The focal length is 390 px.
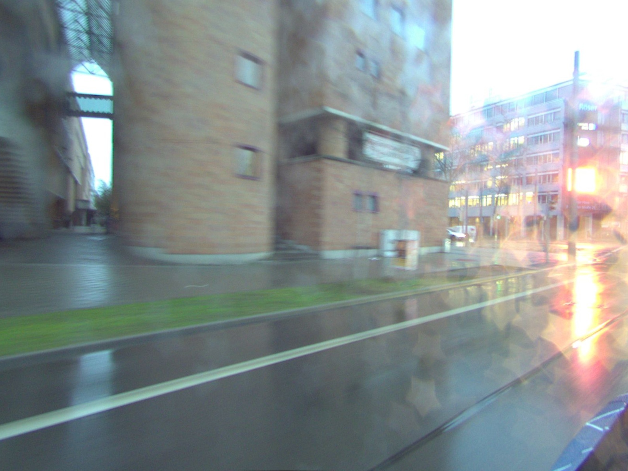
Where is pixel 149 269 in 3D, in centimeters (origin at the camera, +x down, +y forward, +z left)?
(97, 1118, 484)

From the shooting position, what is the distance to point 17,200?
1416 cm

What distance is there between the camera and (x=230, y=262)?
1388 centimetres

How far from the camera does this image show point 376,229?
66.3 feet

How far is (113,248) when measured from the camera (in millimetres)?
14986

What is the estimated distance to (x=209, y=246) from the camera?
13.5 metres

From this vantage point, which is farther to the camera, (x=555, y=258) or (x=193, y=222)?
(x=555, y=258)

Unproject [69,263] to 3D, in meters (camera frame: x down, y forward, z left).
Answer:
(0.82, 11.25, 7.37)

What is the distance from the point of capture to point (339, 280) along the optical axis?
1123cm

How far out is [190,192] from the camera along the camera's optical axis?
43.6 ft

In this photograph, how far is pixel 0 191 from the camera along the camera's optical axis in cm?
1365

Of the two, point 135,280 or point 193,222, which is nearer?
point 135,280

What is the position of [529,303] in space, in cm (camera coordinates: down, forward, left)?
(144, 890, -468)

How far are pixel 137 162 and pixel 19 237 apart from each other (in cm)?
767

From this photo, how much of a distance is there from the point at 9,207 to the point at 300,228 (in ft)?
39.4

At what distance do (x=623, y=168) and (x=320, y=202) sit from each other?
231ft

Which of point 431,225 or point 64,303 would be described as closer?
point 64,303

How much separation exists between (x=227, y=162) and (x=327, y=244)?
6075mm

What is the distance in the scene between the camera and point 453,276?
13398mm

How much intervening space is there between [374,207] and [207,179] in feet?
31.9

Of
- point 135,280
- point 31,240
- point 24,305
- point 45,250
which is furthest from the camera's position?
point 31,240

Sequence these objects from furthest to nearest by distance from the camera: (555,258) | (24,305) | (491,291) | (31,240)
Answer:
(555,258) → (31,240) → (491,291) → (24,305)

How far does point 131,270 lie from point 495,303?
31.0ft
